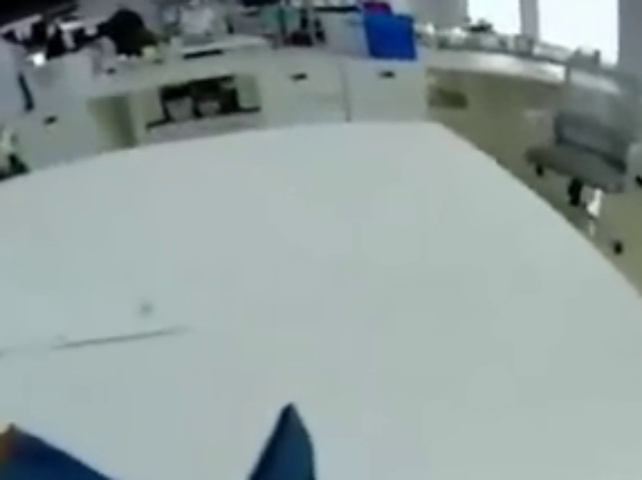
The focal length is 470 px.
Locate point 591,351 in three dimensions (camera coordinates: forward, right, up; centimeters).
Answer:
(32.1, 21.6, -6.7)

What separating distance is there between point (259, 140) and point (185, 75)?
1.50m

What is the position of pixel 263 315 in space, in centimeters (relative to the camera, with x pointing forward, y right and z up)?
(37.0, -4.5, -6.0)

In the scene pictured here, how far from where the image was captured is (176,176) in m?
0.69

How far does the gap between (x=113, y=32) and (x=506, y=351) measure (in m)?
5.11

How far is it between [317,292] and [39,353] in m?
0.24

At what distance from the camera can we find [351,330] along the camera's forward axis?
34.8 centimetres

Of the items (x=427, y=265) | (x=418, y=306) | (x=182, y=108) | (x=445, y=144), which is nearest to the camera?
(x=418, y=306)

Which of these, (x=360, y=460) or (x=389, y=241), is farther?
(x=389, y=241)

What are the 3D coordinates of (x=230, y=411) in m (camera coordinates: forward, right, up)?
(0.278, -0.056, -0.108)

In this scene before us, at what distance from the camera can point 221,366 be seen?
318mm

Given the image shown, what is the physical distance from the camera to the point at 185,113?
430.9cm

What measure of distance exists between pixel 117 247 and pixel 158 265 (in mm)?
78

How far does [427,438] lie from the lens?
0.828ft

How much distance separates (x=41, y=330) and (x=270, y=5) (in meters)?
5.36

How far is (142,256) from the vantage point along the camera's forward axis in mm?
471

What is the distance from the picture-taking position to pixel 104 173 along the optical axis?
751 mm

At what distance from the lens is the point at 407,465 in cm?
23.6

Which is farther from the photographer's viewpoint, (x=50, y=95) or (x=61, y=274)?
(x=50, y=95)

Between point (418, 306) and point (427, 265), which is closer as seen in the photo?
point (418, 306)

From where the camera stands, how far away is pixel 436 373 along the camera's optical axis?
0.30 metres

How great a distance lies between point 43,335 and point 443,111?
3517 millimetres

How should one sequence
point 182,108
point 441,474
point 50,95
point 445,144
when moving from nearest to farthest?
point 441,474 < point 445,144 < point 50,95 < point 182,108
